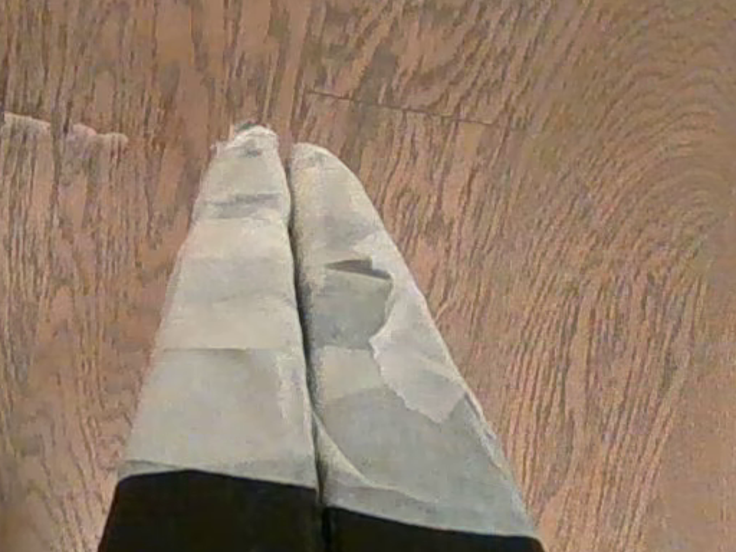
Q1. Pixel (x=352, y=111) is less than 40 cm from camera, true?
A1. No

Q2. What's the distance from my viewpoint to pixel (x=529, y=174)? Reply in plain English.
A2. Estimated at 55.7 cm.

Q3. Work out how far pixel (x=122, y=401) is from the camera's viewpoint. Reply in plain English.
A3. Somewhere near 53.1 cm.

